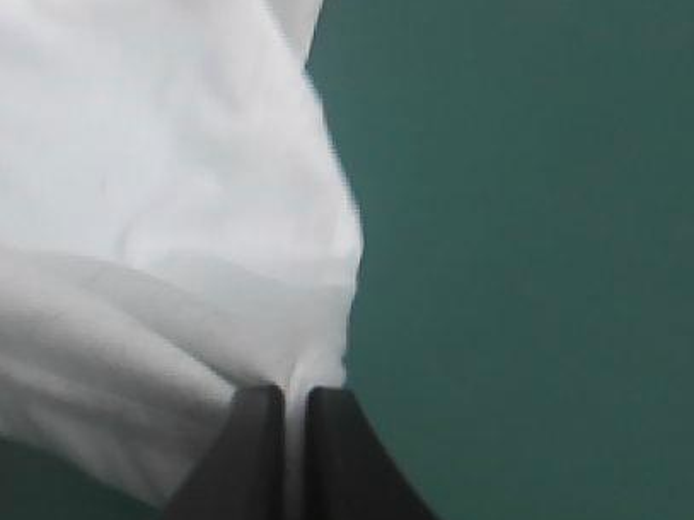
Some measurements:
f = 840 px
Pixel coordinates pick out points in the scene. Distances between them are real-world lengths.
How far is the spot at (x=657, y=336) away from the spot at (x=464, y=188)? 8.9 cm.
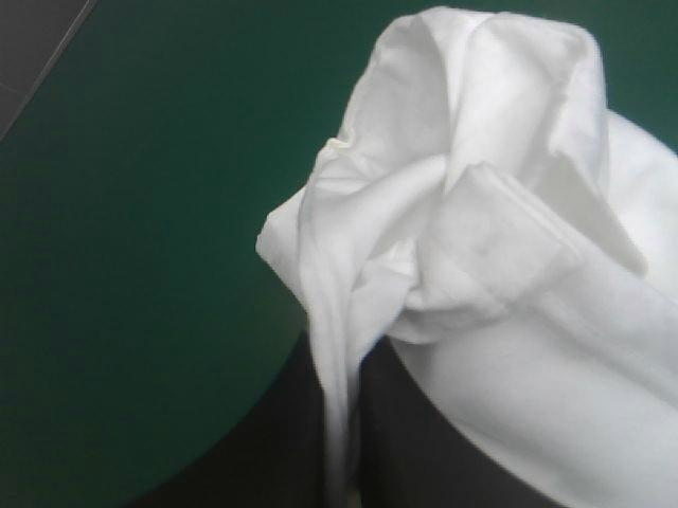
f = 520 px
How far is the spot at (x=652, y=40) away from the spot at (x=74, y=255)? 39.9 cm.
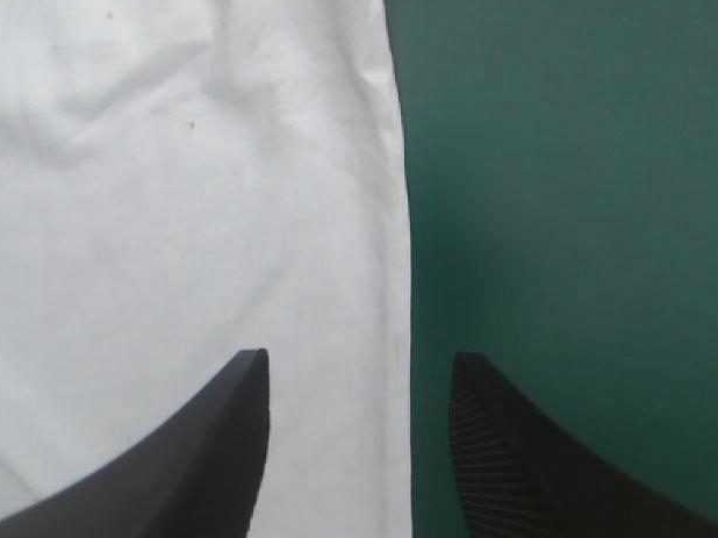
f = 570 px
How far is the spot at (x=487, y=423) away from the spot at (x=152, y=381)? 18.7 cm.
